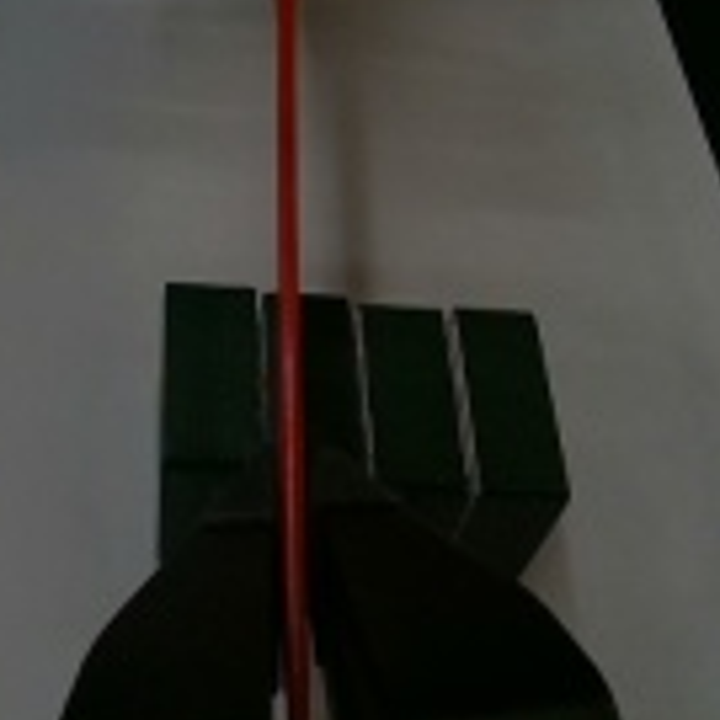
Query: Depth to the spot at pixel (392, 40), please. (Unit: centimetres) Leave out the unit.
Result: 29
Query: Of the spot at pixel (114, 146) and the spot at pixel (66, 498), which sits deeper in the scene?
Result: spot at pixel (114, 146)
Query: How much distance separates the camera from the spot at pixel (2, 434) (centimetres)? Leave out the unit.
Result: 20
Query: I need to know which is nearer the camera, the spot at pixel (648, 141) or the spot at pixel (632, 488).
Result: spot at pixel (632, 488)
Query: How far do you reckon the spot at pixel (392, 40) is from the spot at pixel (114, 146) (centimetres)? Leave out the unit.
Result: 10
